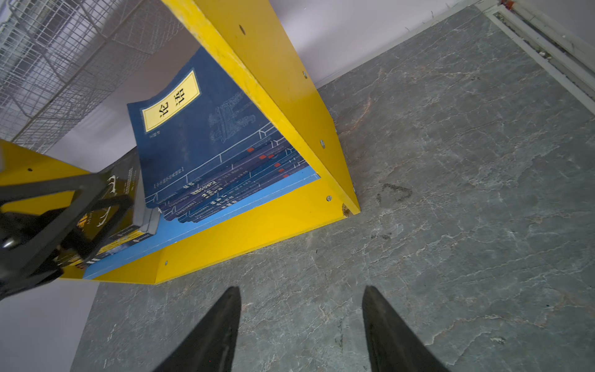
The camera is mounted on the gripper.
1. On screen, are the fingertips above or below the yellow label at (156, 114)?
The fingertips appear below the yellow label at (156, 114) in the photo.
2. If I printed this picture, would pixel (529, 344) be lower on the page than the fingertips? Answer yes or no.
Yes.
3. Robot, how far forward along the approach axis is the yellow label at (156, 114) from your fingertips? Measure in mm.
Around 205 millimeters forward.
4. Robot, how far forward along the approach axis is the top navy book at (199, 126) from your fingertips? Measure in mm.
Around 167 millimeters forward.
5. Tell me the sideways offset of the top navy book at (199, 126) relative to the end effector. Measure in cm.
10.8 centimeters left or so.
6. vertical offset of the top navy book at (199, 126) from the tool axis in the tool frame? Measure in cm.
You'd move 3.4 centimeters up.
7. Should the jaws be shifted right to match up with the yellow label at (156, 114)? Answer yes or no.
No
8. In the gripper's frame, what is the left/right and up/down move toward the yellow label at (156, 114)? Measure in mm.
Move the gripper 176 millimeters left and 38 millimeters up.
